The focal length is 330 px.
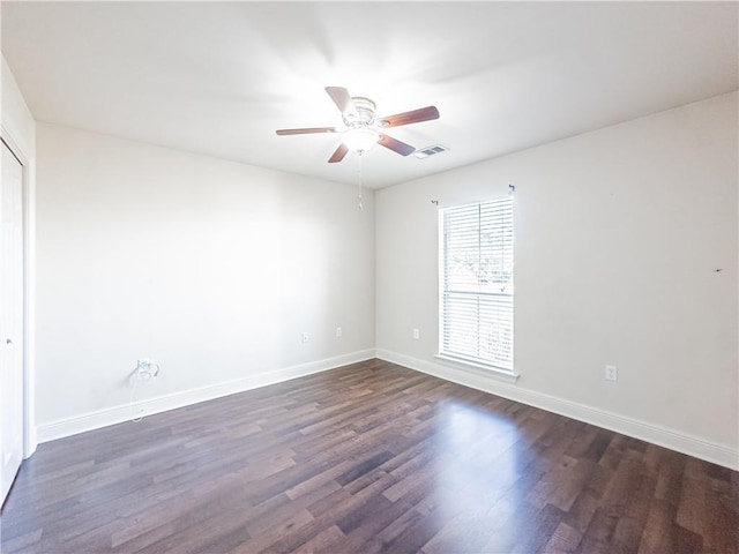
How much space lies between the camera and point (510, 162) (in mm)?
3340

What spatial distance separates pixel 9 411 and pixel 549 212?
4.34m

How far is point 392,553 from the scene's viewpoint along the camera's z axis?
1539 mm

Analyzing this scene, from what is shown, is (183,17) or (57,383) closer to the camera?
(183,17)

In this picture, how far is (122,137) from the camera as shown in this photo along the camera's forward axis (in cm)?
289

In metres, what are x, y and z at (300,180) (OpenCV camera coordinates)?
(-0.86, -1.20, 4.10)

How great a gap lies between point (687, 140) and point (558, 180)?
86 cm

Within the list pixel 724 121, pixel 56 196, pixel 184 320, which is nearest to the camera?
pixel 724 121

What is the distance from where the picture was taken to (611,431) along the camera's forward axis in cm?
267

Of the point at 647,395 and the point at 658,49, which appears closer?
the point at 658,49

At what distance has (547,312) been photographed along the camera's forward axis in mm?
3115

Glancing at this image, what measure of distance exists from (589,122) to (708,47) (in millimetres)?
887

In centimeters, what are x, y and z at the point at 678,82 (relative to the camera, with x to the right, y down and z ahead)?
(195, -123, 207)

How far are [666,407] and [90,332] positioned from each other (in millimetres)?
4615

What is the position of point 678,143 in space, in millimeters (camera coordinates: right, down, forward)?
(2249, -971, 2391)

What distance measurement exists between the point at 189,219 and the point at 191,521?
2554 mm

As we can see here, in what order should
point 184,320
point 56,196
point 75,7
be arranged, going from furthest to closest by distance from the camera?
point 184,320, point 56,196, point 75,7

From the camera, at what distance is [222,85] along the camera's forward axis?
2.09 meters

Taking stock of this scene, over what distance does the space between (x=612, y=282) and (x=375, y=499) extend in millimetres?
2472

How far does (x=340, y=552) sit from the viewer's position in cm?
154

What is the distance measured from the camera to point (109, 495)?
1946 millimetres

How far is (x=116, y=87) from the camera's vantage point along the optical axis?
2107 millimetres
